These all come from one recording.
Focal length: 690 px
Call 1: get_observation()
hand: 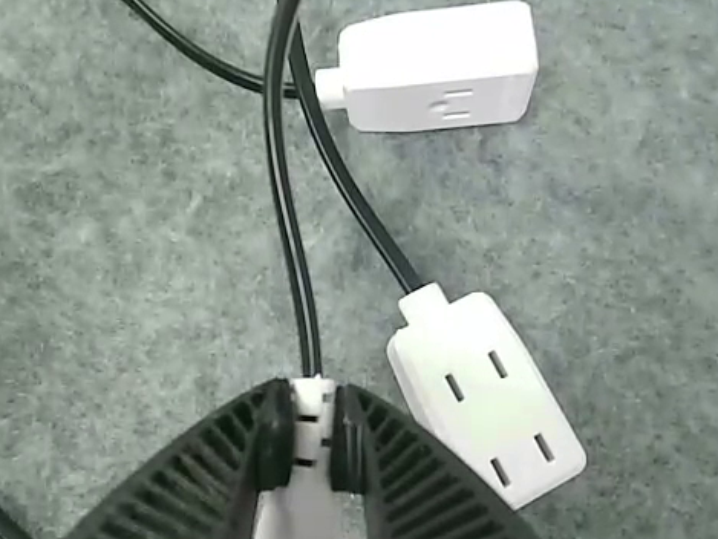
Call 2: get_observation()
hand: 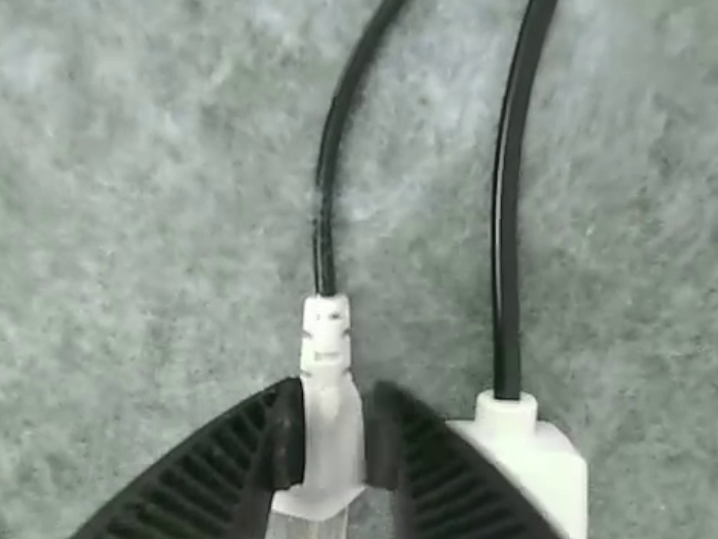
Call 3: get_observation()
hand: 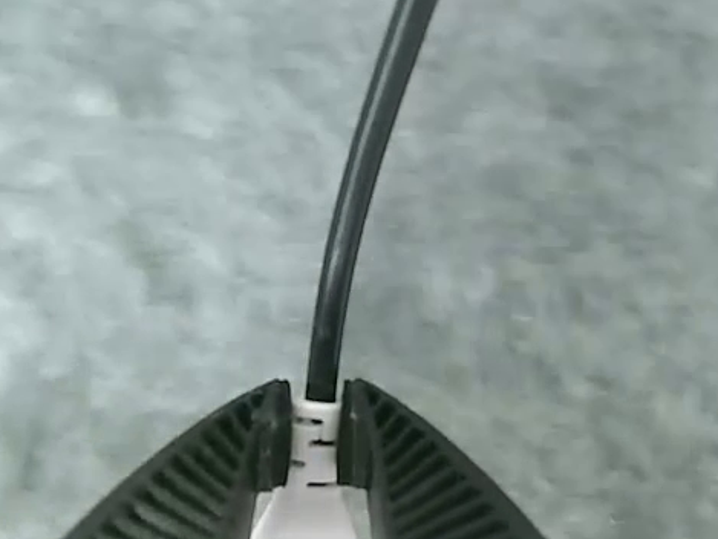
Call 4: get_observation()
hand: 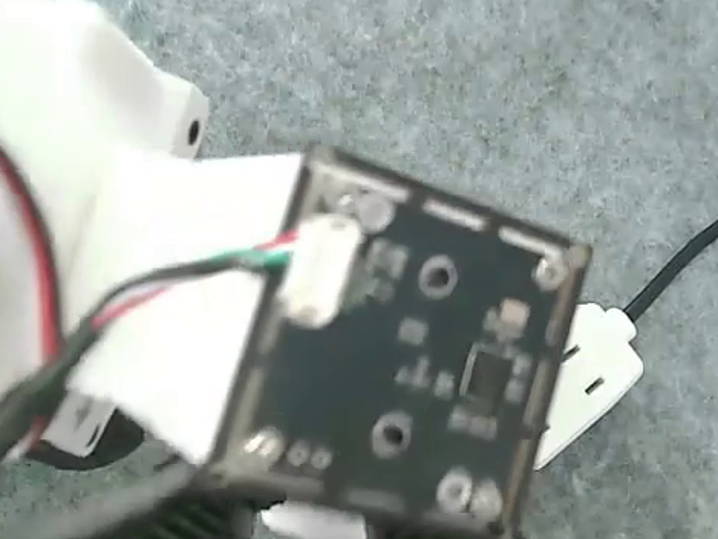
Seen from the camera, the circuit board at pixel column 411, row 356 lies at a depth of 9.0 cm.
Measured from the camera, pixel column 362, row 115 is 22.9 cm away.
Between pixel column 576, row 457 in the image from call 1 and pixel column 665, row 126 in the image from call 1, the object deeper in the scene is pixel column 665, row 126 in the image from call 1.
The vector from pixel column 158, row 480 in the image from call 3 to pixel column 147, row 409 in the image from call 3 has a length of 5.7 cm.
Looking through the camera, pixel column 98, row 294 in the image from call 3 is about 15.0 cm away.
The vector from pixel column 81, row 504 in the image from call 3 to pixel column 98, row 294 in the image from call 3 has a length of 4.6 cm.
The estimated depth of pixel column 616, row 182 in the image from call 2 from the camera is 14.2 cm.
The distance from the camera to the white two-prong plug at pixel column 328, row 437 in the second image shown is 12.9 cm.
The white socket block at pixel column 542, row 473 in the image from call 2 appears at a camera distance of 13.4 cm.
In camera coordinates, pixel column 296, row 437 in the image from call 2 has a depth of 11.7 cm.
